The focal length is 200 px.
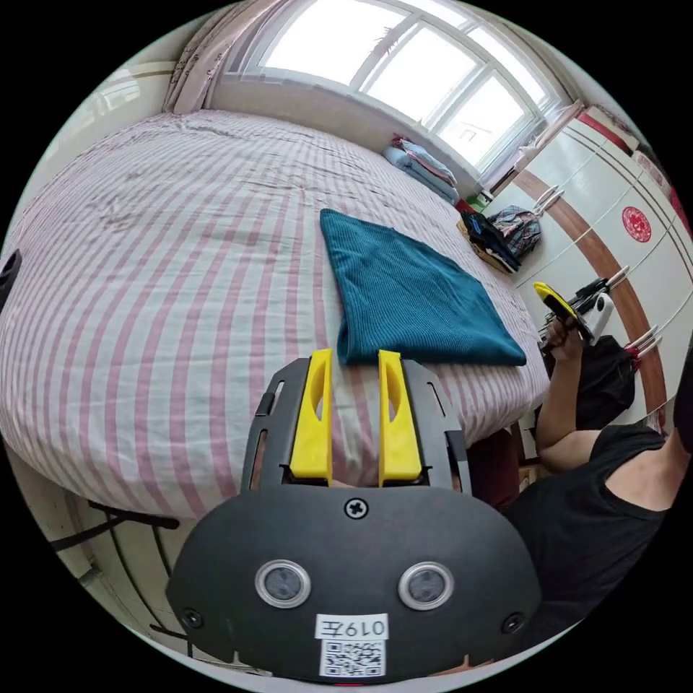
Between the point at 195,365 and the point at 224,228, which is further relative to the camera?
the point at 224,228

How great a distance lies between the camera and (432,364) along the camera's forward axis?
0.33 meters

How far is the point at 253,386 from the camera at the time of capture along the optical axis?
18.9 centimetres

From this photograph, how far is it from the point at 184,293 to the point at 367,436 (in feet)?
0.93

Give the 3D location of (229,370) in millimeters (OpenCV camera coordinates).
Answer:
(-124, 19, 184)

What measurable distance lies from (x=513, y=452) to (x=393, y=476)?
791 mm

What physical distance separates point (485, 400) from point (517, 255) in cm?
187.0

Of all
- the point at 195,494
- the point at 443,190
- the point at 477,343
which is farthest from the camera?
the point at 443,190

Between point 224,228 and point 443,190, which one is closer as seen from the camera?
point 224,228

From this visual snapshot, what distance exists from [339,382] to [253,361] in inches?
3.98

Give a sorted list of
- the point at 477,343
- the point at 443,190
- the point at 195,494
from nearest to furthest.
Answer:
the point at 195,494, the point at 477,343, the point at 443,190

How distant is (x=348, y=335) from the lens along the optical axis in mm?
259

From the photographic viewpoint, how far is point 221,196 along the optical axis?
28.9cm

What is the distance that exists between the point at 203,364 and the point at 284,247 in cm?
23.2

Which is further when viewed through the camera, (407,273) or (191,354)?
(407,273)

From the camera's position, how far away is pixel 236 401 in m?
0.17

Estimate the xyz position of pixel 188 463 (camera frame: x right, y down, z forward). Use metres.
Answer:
(-0.150, 0.102, 0.132)

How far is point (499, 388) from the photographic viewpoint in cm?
39.5

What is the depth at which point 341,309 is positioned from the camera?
0.969ft

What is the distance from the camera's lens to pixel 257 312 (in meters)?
0.23

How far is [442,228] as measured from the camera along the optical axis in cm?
81.0

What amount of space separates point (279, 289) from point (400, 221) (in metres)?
0.53

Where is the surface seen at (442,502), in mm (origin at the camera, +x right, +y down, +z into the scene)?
(26, 43, 45)
